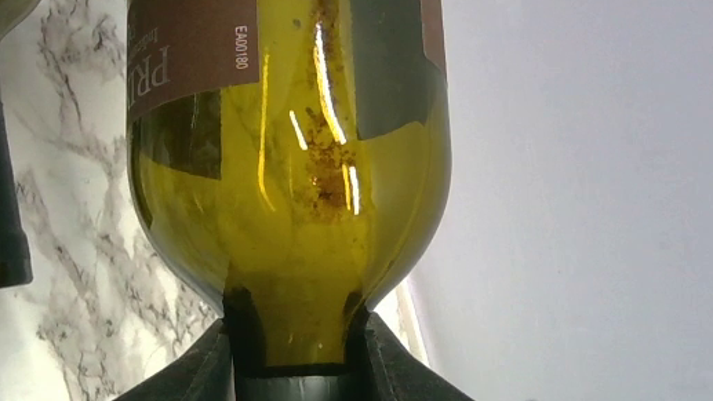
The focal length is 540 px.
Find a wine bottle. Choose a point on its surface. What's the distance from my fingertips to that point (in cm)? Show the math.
Where the fingertips would meet: at (305, 324), depth: about 14.9 cm
Wine bottle: at (290, 153), depth: about 9.7 cm
Forward = object depth - fingertip depth = 9.7 - 14.9 = -5.2 cm
Right of the fingertips: about -0.1 cm
Down from the fingertips: about -3.7 cm
Distance = sqrt(forward^2 + right^2 + down^2) = sqrt((-5.2)^2 + (-0.1)^2 + (-3.7)^2) = 6.4 cm
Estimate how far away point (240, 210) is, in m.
0.099
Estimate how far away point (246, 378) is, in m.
0.111
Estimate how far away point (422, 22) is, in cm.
10.7
